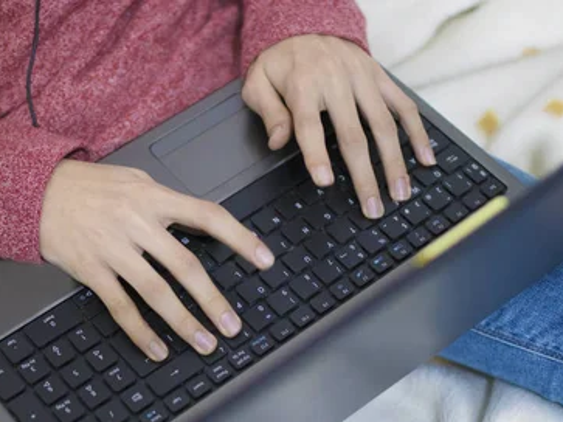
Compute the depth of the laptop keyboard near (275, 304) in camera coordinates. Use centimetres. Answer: 93.7cm
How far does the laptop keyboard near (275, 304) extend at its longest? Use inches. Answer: 13.0in
